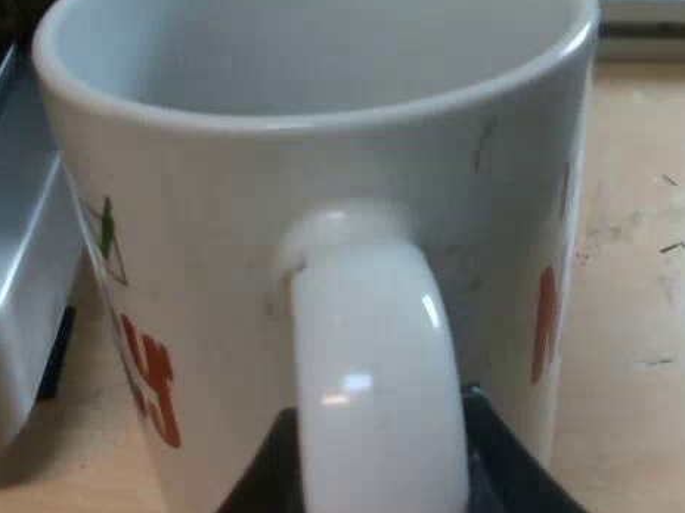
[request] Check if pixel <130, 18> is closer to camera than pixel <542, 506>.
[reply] no
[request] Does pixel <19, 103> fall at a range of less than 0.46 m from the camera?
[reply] yes
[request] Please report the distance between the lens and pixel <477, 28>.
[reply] about 0.163 m
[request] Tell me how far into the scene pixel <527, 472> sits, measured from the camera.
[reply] about 0.080 m
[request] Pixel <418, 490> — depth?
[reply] about 0.080 m
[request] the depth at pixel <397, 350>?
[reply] about 0.090 m
